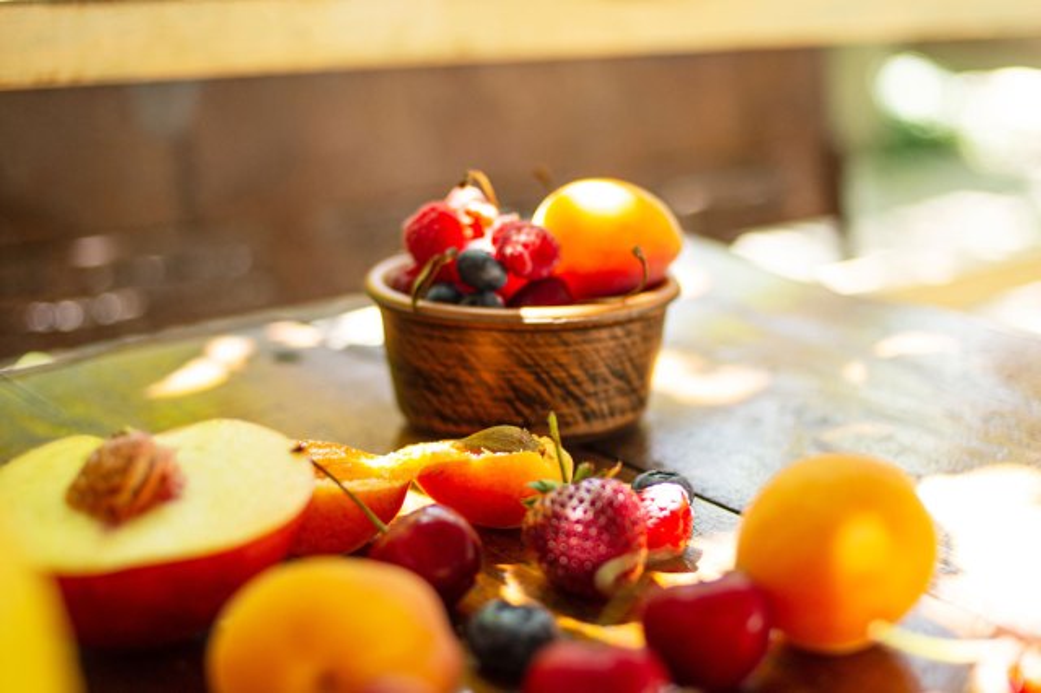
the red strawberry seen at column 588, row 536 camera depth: 44.9 cm
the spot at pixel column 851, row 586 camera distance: 42.0 cm
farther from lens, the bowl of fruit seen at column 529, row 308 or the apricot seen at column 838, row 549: the bowl of fruit
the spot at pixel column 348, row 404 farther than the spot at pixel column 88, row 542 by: 21.1 cm
